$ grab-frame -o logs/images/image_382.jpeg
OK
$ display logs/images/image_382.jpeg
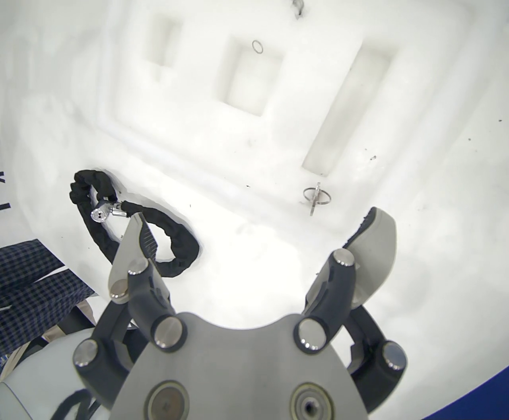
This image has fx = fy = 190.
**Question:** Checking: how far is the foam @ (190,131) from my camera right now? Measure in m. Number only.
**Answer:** 0.179

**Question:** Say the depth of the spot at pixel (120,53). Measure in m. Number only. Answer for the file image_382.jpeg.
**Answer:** 0.180

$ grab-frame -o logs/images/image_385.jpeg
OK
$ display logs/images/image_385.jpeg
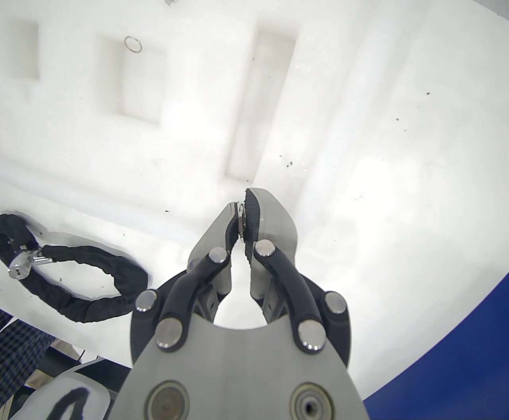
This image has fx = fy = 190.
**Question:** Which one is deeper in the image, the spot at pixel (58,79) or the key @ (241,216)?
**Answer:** spot at pixel (58,79)

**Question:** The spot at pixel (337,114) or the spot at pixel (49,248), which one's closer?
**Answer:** spot at pixel (337,114)

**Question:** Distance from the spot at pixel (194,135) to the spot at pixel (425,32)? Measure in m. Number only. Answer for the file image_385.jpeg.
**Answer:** 0.176

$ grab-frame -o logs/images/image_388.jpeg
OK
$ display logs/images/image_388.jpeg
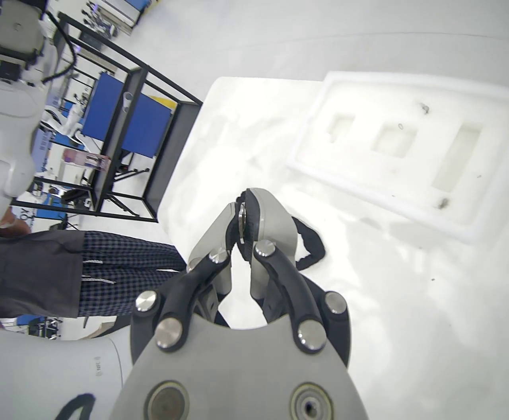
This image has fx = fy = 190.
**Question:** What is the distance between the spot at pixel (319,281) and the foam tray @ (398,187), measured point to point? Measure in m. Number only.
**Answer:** 0.207

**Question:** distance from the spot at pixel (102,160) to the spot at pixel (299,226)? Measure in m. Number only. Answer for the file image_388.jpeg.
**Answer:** 1.076

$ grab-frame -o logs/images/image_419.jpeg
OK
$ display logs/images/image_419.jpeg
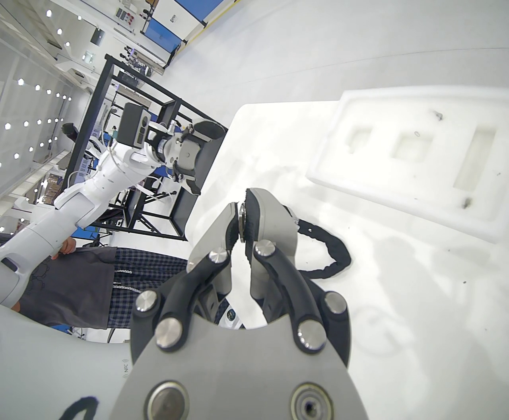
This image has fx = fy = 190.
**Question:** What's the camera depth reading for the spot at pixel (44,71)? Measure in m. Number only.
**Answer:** 4.310

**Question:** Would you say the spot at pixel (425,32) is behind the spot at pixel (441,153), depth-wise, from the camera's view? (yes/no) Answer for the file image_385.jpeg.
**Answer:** no

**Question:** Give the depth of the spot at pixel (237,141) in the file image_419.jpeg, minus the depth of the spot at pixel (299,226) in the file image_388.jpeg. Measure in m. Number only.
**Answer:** 0.364

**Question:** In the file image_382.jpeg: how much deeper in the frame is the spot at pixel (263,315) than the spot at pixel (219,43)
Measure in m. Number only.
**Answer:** 0.107

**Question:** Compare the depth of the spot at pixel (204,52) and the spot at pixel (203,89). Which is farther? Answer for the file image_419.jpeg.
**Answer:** spot at pixel (204,52)

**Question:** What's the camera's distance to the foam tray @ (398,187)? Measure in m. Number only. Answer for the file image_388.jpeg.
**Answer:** 0.268

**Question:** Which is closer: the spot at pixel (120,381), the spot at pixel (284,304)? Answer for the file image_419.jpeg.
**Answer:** spot at pixel (284,304)

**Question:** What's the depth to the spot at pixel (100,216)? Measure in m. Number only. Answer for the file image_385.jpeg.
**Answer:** 0.203

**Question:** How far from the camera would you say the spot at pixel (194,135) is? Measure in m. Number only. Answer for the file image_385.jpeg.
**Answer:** 0.157

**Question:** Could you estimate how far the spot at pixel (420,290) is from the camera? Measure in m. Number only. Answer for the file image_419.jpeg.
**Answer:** 0.263

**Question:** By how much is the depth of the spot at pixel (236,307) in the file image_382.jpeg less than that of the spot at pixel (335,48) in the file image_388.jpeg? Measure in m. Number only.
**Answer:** 0.737

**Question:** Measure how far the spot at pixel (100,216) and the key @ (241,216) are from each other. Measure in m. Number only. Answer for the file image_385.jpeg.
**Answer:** 0.177

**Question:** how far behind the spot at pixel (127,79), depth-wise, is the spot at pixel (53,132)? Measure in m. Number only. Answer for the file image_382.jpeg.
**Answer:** 0.133

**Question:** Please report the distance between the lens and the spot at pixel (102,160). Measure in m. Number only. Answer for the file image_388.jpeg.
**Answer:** 0.974

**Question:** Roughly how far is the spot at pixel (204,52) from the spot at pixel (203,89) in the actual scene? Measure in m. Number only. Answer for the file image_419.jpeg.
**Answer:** 1.052

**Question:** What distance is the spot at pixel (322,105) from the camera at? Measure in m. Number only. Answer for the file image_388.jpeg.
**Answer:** 0.366

